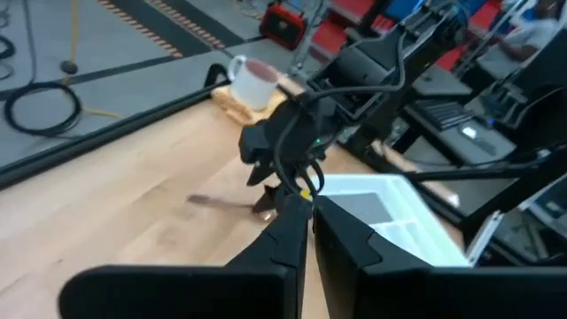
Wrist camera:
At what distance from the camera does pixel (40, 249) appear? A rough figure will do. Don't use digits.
thirty-four centimetres
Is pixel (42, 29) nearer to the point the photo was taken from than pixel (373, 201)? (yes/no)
no
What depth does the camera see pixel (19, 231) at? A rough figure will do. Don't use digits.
thirty-four centimetres
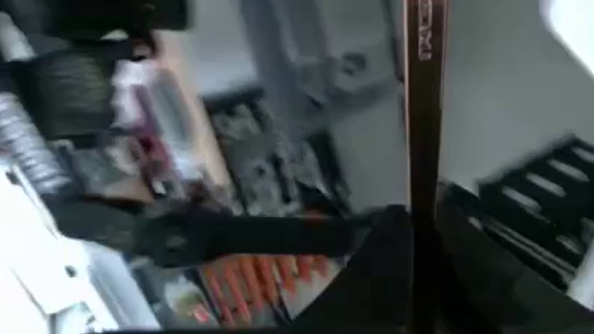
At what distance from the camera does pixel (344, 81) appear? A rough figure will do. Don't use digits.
two hundred forty-eight centimetres
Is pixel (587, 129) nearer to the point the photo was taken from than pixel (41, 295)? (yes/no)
yes
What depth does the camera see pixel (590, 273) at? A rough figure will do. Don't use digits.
forty centimetres
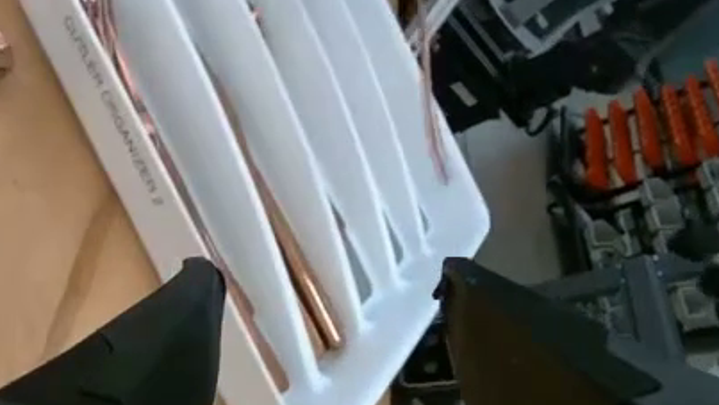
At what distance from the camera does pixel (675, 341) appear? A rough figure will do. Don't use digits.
one hundred sixty-four centimetres
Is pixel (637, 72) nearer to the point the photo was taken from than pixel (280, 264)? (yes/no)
no
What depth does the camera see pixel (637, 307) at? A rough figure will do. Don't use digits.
one hundred seventy-four centimetres
